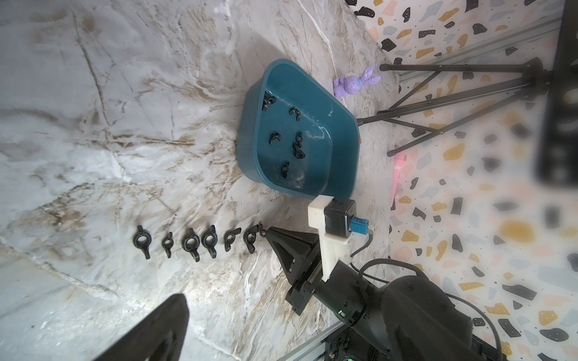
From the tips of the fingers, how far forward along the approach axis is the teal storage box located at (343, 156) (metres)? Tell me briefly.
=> I'd say 0.334 meters.
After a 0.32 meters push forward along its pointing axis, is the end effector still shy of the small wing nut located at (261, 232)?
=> No.
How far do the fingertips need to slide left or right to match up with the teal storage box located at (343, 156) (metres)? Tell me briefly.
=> Estimate: 0.119 meters right.
